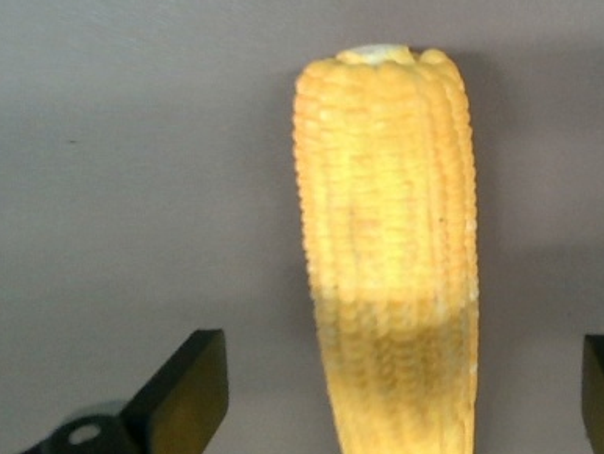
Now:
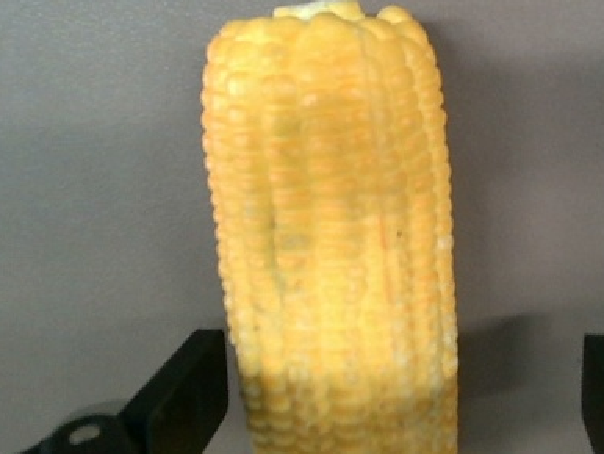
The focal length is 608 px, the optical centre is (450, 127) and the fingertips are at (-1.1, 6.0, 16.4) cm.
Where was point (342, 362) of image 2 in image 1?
[399, 310]
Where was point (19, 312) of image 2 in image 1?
[129, 275]
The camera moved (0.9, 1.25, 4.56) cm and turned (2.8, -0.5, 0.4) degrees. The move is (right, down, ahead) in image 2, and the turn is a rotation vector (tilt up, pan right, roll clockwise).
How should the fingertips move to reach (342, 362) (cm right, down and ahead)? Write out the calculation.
In image 1: (399, 310)
Lens distortion: small
Corrected for the turn = (399, 310) rotated by (-2.8, 0.5, -0.4) degrees = (405, 343)
Shift in x = 405 − 342 = 63 px
Pixels from centre = 405 − 450 = -45 px
Depth = (focal length × move right − pixels from centre × move ahead) ÷ shift = (608 × 0.9 − (-45) × 4.56) ÷ 63 = (547.2 − (-205.2)) ÷ 63 = 752.4 ÷ 63 = 11.9 cm
Right of the camera = (x − centre x) × depth ÷ focal length = (342 − 450) × 11.9 ÷ 608 = -2.1 cm
Down from the camera = (y − centre y) × depth ÷ focal length = (362 − 127) × 11.9 ÷ 608 = 4.6 cm
From the fingertips = (right, down, depth) − fingertips = (-2.1, 4.6, 11.9) − (-1.1, 6.0, 16.4) = (-1.0, -1.4, -4.5) cm
If I closed now, would that point be between the fingertips? no
